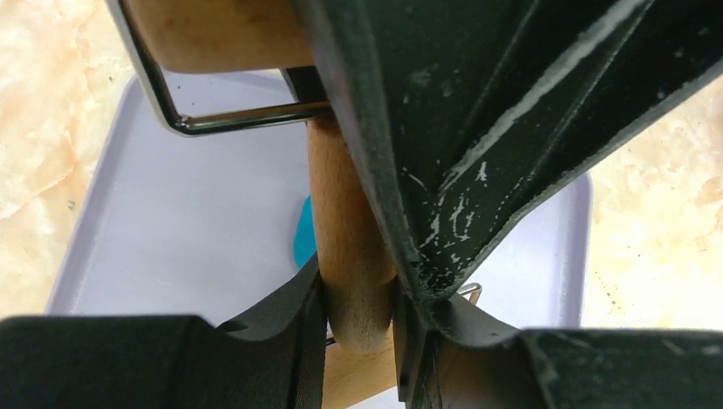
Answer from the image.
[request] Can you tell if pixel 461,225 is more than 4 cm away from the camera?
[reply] Yes.
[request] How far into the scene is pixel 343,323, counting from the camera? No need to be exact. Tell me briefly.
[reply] Roughly 11 cm.
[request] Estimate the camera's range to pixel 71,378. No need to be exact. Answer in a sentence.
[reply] I'd estimate 3 cm.
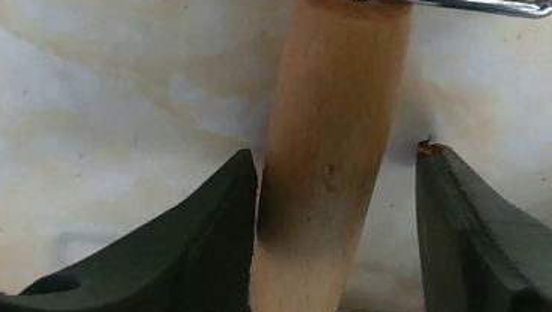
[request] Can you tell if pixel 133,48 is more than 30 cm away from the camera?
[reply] No.
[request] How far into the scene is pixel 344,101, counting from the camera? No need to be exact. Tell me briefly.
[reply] Roughly 12 cm.
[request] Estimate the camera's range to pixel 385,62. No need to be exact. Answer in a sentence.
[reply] I'd estimate 12 cm.
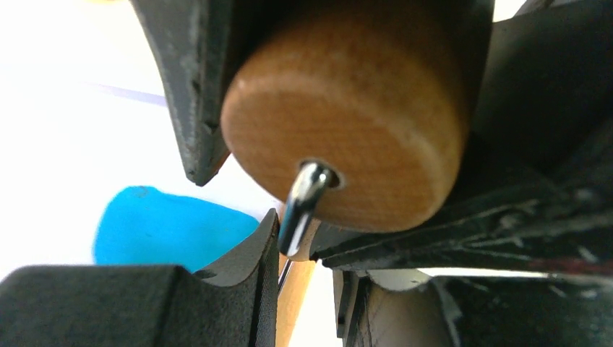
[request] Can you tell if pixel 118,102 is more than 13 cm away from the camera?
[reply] Yes.
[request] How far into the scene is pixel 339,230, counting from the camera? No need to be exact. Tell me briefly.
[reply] Roughly 7 cm.
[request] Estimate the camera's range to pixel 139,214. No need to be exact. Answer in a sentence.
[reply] I'd estimate 18 cm.
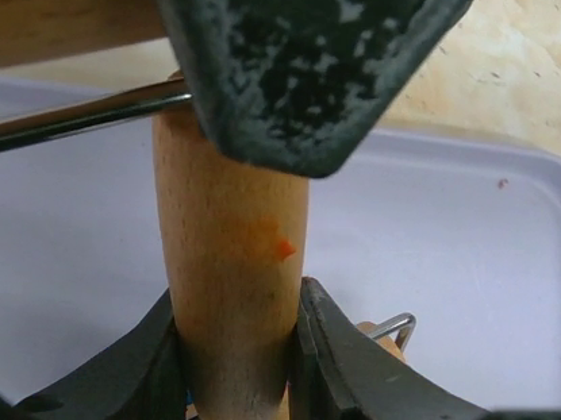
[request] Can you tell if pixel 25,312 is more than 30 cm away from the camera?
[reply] No.
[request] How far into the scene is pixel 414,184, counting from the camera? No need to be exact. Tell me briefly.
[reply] Roughly 22 cm.
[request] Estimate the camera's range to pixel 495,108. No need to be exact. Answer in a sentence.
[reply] I'd estimate 24 cm.
